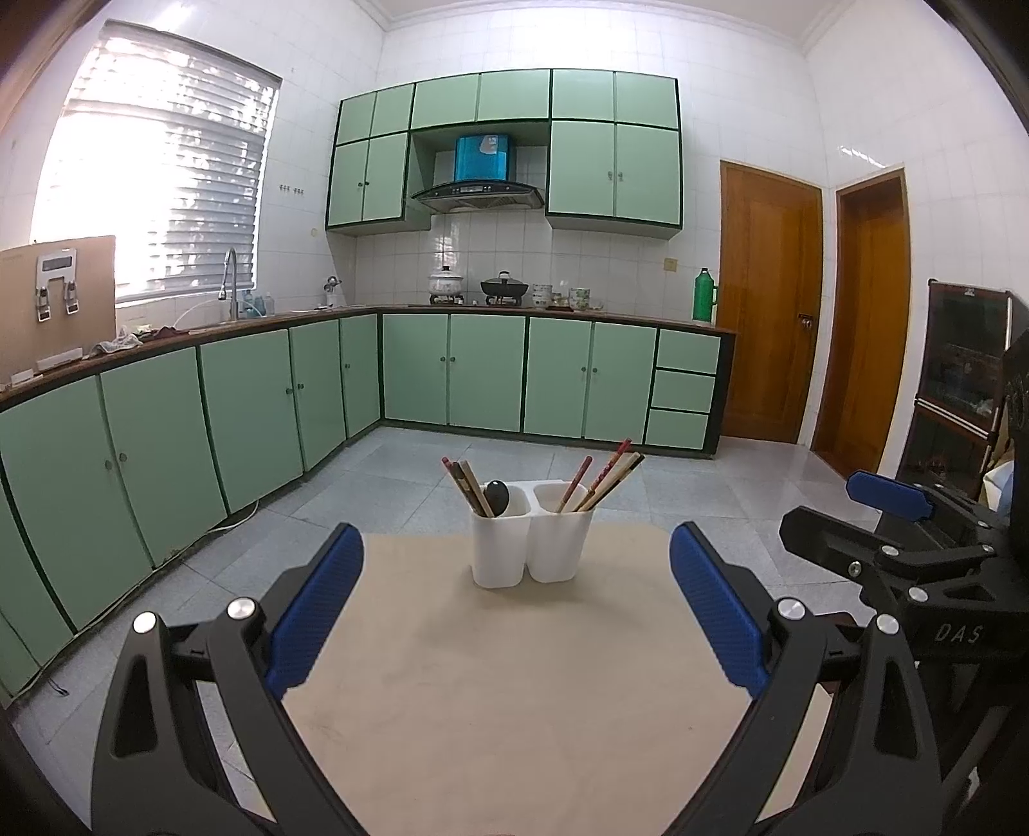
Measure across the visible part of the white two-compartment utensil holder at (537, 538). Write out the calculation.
True size: about 14.1 cm
Edge pixels: (472, 536), (588, 531)
Size in pixels = sqrt((588 - 472)^2 + (536 - 531)^2) = 116 px
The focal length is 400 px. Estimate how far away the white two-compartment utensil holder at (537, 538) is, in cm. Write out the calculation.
Distance = focal length * true size / size in pixels = 400 * 14.1 / 116 = 48.6 cm
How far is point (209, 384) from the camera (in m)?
1.098
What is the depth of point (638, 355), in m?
2.082
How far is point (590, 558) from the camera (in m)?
0.547
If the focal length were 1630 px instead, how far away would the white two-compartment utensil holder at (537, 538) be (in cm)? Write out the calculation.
Distance = focal length * true size / size in pixels = 1630 * 14.1 / 116 = 198.1 cm
